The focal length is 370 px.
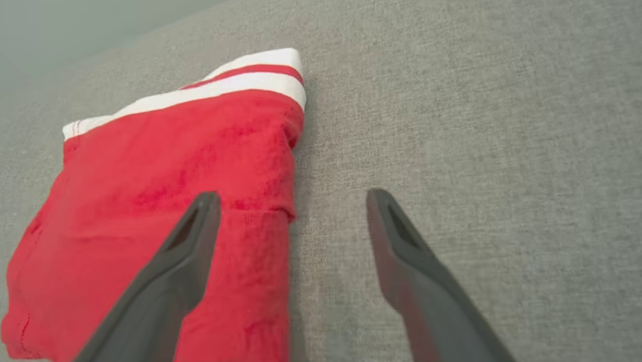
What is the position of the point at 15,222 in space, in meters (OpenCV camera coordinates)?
(-0.248, 0.034, 0.273)

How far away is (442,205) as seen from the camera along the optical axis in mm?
164

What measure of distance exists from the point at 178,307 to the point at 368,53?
183mm

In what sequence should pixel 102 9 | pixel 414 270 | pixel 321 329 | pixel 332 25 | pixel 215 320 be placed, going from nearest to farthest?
pixel 414 270 < pixel 215 320 < pixel 321 329 < pixel 332 25 < pixel 102 9

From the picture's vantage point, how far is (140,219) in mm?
166

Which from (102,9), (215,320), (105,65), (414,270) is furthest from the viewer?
(102,9)

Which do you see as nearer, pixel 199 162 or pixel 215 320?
pixel 215 320

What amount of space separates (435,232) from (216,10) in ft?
0.901

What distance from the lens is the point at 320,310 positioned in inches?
6.37

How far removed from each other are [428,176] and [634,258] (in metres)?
0.075

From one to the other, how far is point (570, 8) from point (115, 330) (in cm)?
23.1

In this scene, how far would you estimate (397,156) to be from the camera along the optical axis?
18.1 cm

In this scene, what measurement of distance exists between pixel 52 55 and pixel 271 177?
2.791 feet

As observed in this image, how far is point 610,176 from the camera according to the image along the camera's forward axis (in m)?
0.150

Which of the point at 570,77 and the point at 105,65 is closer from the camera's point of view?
the point at 570,77

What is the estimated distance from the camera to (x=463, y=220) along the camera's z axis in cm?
15.9

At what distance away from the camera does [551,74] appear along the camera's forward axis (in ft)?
0.575

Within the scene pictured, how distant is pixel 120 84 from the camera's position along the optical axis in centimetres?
30.8

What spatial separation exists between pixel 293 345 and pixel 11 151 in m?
0.355

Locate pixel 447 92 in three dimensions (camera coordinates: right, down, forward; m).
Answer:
(0.062, -0.044, 0.188)

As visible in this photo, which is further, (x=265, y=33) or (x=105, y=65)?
(x=105, y=65)

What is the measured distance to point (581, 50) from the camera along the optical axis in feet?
0.577

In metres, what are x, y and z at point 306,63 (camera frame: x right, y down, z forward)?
(-0.008, -0.074, 0.231)
